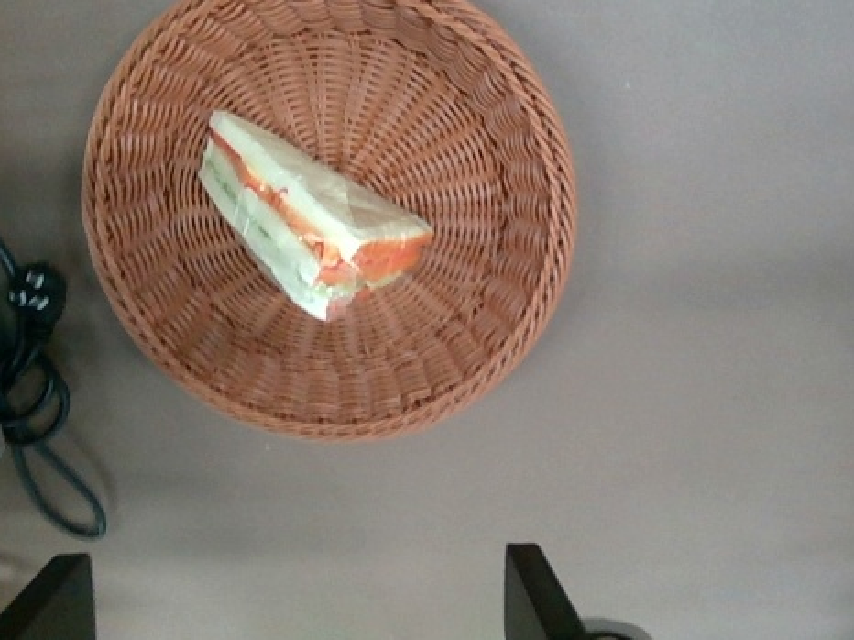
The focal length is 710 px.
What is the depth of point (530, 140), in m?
0.42
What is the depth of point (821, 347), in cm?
50.5
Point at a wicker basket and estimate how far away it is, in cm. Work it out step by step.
Location: (468, 127)
Opposite edges: (119, 319), (539, 79)
Apparent size = √((539 − 119)² + (319 − 79)²) = 484 px
Physical size ≈ 29.5 cm
Depth = focal length × physical size ÷ apparent size = 710 × 29.5 ÷ 484 = 43.3 cm
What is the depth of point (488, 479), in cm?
54.7
